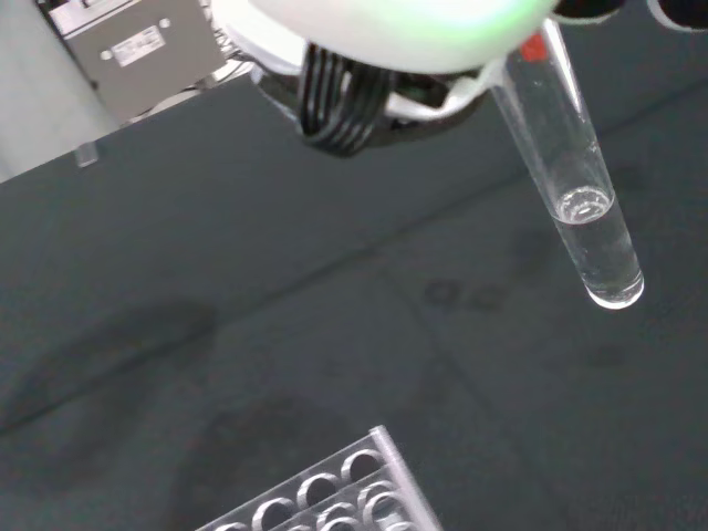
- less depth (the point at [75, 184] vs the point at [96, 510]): point at [96, 510]
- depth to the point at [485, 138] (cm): 59
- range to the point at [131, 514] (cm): 43
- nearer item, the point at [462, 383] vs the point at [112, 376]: point at [462, 383]
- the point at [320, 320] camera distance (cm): 50
